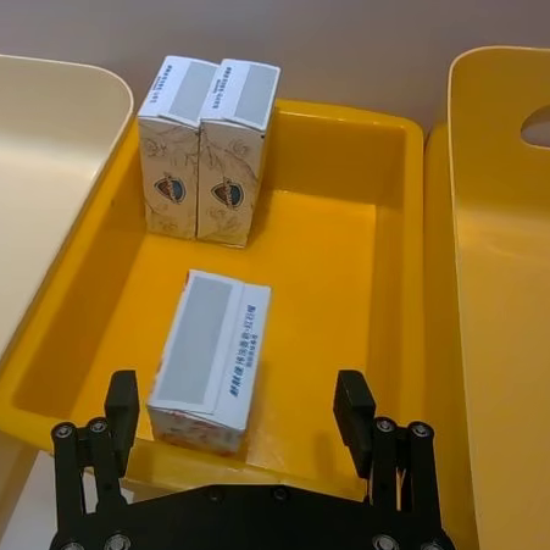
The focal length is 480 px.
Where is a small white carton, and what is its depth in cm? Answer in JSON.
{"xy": [199, 401], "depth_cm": 16.6}
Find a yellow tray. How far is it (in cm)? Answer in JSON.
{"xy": [334, 246], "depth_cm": 33.3}
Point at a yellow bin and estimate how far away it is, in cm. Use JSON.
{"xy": [511, 283], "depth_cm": 31.3}
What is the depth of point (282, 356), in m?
0.289
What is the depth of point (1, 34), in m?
0.332
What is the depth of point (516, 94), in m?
0.275
